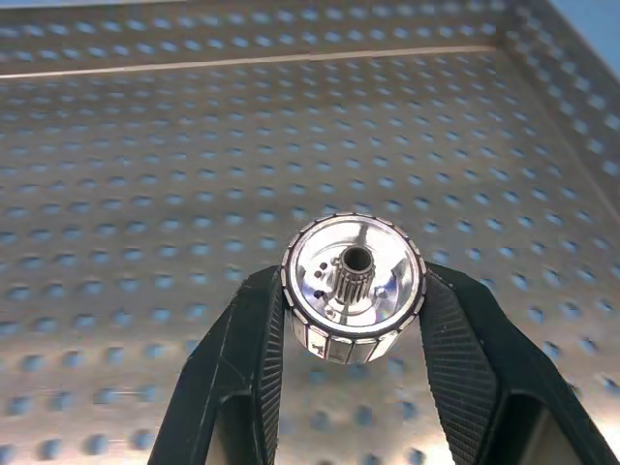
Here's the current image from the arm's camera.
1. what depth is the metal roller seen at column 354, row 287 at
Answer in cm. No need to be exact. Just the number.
9
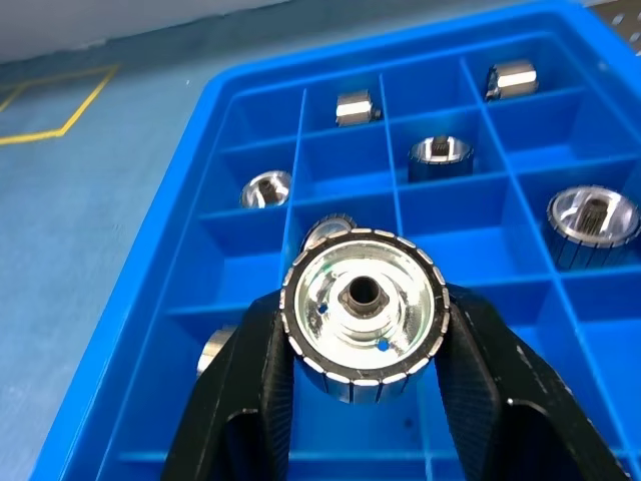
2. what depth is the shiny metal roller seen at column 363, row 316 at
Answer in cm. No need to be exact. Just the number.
9
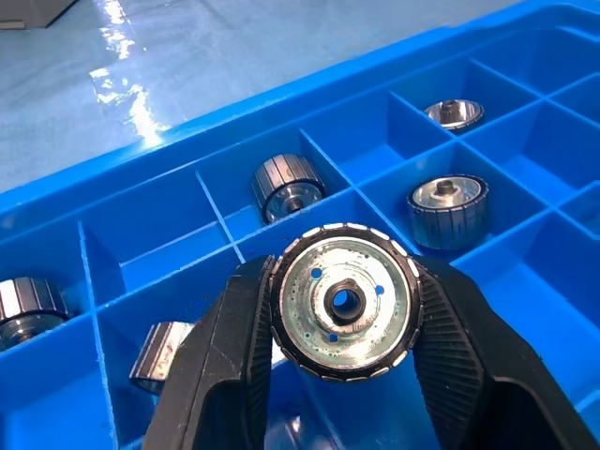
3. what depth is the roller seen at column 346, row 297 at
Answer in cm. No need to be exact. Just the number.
9
